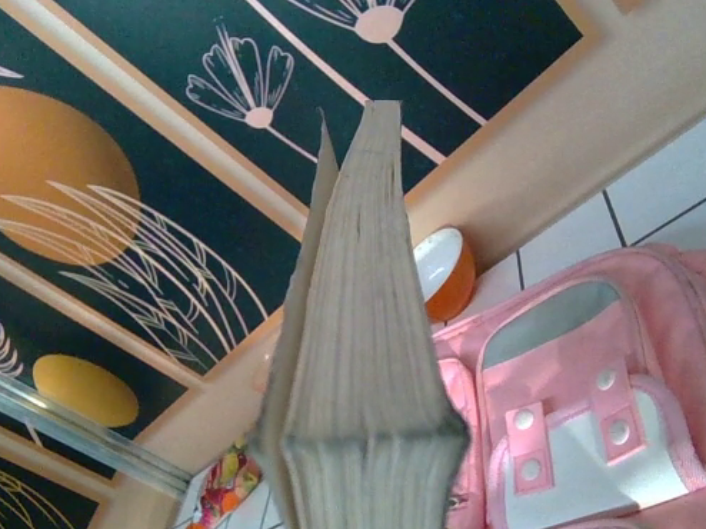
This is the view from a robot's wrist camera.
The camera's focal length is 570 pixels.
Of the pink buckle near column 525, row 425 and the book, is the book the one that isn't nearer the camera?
no
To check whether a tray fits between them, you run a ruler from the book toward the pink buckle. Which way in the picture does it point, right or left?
right
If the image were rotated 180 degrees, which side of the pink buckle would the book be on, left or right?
right
